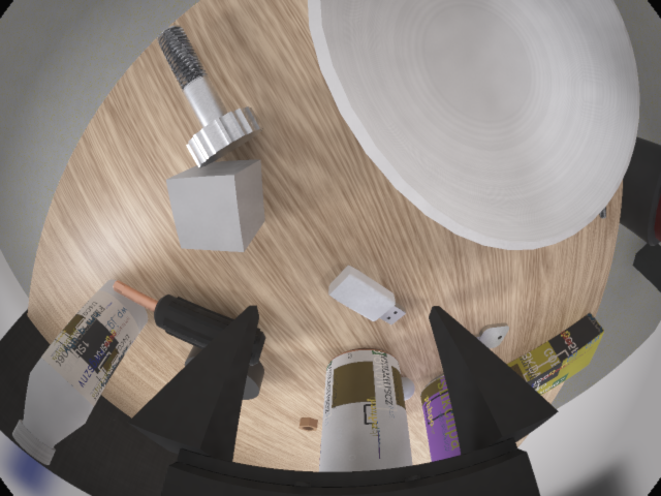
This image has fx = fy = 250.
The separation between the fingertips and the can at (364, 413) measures 6cm.
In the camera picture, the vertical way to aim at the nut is down.
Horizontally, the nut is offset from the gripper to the left.
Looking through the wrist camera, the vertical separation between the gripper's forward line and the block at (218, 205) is 7cm up.
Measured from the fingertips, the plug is 2cm away.
